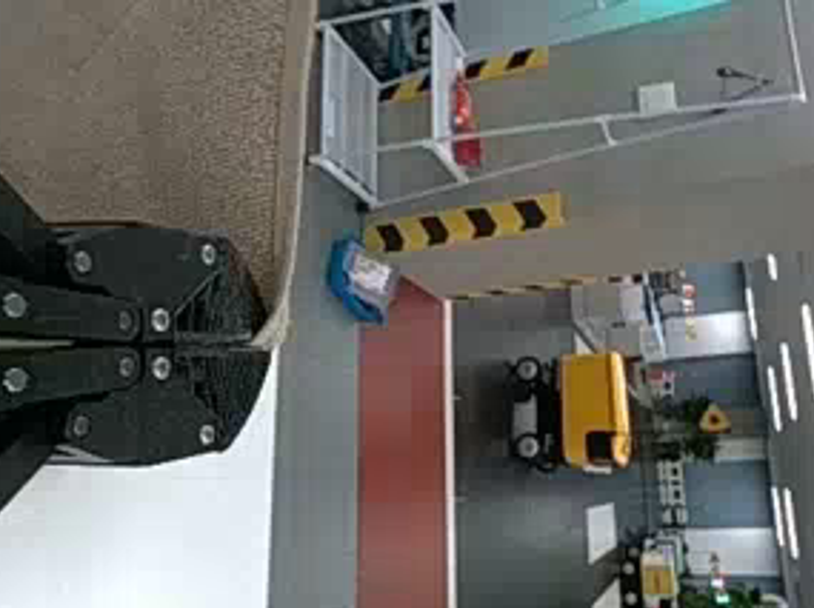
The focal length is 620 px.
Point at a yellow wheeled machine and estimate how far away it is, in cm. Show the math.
Pixel: (572, 426)
Edges: (571, 355), (571, 466)
Size in pixels = 466 − 355 = 111 px
True size ≈ 73.7 cm
Depth = focal length × true size / size in pixels = 620 × 73.7 / 111 = 411.7 cm
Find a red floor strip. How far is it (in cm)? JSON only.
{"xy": [404, 498], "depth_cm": 264.9}
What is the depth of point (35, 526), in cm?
38.2
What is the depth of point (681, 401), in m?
14.71
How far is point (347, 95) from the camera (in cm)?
233.2
